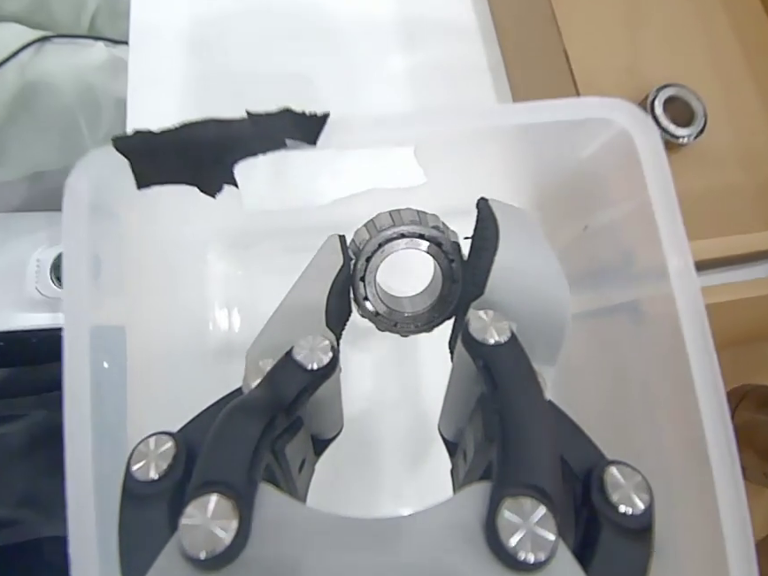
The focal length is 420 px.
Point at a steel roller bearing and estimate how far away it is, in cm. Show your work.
Pixel: (398, 229)
Edges: (403, 209), (411, 334)
Apparent size = sqrt((411 - 403)^2 + (334 - 209)^2) = 125 px
Real size ≈ 3.7 cm
Distance = focal length * real size / apparent size = 420 * 3.7 / 125 = 12.4 cm
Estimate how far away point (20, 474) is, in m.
0.448
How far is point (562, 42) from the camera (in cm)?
18.9
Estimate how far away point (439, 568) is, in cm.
5.4
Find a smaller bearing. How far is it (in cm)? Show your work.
Pixel: (678, 112)
Edges: (659, 86), (696, 139)
Apparent size = sqrt((696 - 659)^2 + (139 - 86)^2) = 65 px
Real size ≈ 3.7 cm
Distance = focal length * real size / apparent size = 420 * 3.7 / 65 = 23.9 cm
